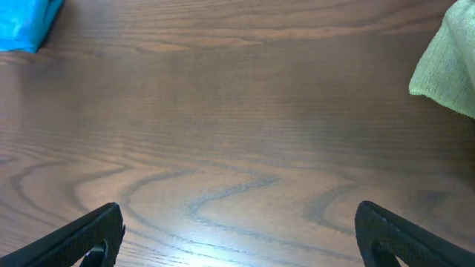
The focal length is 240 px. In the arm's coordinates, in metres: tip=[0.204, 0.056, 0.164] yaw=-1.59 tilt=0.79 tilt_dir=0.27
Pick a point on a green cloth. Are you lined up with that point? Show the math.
Green cloth: pixel (442, 80)
Spot straight below the gripper: (281, 216)
Gap right in the image ≈ 0.169 m
Gap up in the image ≈ 0.130 m
Image right, in the arm's axes = (cos(yaw), sin(yaw)) = (cos(-1.59), sin(-1.59)) = (-0.019, -1.000)
Image up, in the arm's axes = (-sin(yaw), cos(yaw)) = (1.000, -0.019)
Move = gap right * image right + gap up * image up = 0.169 * (-0.019, -1.000) + 0.130 * (1.000, -0.019) = (0.127, -0.171) m
Goal = tip + move = (0.204, 0.056) + (0.127, -0.171) = (0.331, -0.115) m
Length of the move = sqrt(0.127^2 + (-0.171)^2) = 0.213 m
Lined up (within 0.02 m)? 0.213 >= 0.02, so no
